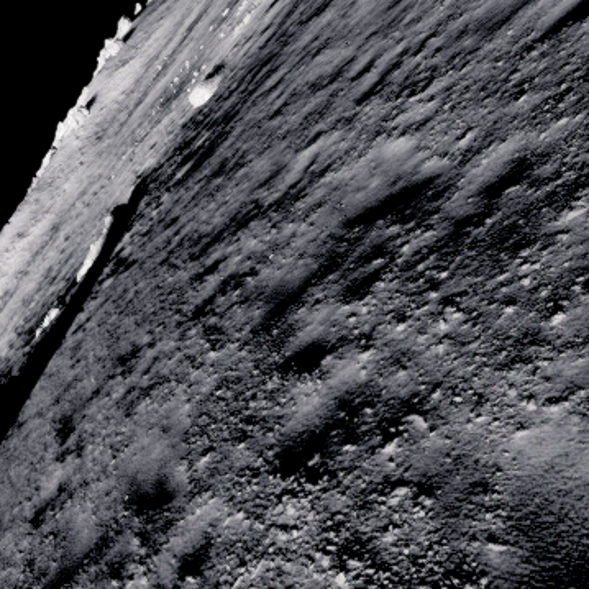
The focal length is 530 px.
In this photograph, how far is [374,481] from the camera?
3.64 m

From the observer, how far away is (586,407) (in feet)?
9.75

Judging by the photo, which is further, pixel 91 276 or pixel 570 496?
pixel 91 276

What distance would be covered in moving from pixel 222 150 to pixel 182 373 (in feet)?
27.9

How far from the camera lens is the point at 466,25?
6872 millimetres

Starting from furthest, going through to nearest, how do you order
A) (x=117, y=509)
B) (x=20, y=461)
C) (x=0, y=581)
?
1. (x=20, y=461)
2. (x=0, y=581)
3. (x=117, y=509)

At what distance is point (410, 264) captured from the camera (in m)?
4.84

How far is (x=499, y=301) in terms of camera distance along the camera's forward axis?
385 centimetres

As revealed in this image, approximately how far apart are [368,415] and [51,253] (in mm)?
49114

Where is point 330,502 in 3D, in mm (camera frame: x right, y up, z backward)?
(221, -1449, -3793)

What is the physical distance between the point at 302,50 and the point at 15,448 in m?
12.1

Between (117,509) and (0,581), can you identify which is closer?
(117,509)

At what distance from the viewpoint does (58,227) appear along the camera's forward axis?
178 ft

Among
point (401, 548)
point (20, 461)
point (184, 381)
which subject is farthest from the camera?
point (20, 461)

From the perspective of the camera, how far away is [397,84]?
7.45 metres

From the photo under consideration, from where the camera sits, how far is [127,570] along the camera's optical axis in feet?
16.9

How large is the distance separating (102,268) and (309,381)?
15.8 metres

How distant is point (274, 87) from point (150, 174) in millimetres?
13277

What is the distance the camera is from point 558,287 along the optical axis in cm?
356

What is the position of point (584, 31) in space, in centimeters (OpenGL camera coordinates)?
(252, 234, -498)

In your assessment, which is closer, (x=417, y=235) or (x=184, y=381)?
(x=417, y=235)

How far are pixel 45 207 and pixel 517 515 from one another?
80.7 meters

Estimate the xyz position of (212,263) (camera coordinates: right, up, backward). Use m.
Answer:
(-1.46, 0.55, -8.94)
